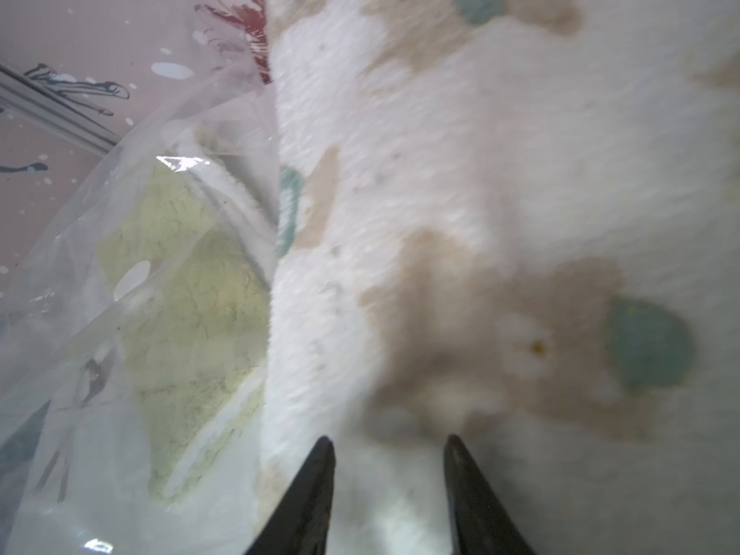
**Question:** How far back from the lens is the spot at pixel <640, 263>? Answer in cm.
**Answer:** 7.8

**Question:** What's the depth of the spot at pixel <739, 289> in this frame? Answer in cm.
**Answer:** 6.9

**Question:** What is the depth value of the spot at pixel <527, 279>? Answer in cm.
**Answer:** 8.8

**Question:** Give me the depth of the spot at pixel <660, 283>. Answer in cm.
**Answer:** 7.6

**Question:** The spot at pixel <588, 298> is how far from the camera? Answer in cm.
**Answer:** 8.2

**Question:** How long would a straight line from the spot at pixel <739, 289> to the spot at pixel <588, 298> be? Answer in cm.
**Answer:** 3.1

**Question:** Depth of the spot at pixel <226, 58> from the viewer? Answer in cm.
**Answer:** 46.8

